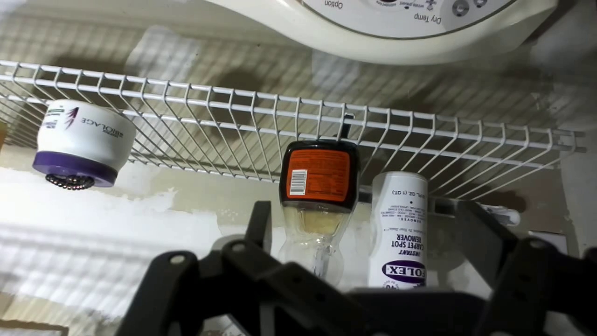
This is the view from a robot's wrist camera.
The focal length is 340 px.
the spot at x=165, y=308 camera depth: 8.7 centimetres.
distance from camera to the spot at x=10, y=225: 65.9 centimetres.
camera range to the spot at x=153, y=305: 8.8 centimetres.
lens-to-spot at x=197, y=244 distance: 65.2 centimetres.
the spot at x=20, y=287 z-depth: 62.3 centimetres.
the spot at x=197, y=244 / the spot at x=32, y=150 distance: 40.4 centimetres.
